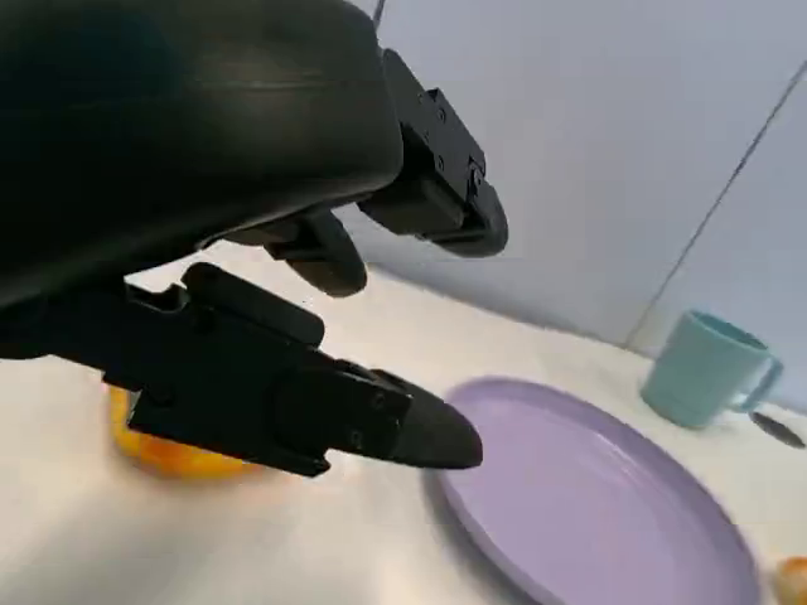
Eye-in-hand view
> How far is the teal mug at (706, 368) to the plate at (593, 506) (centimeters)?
19.8 centimeters.
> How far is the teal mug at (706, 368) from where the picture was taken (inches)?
16.5 inches.
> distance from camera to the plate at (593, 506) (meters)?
0.299 meters.
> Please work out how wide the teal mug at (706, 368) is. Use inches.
3.8 inches.
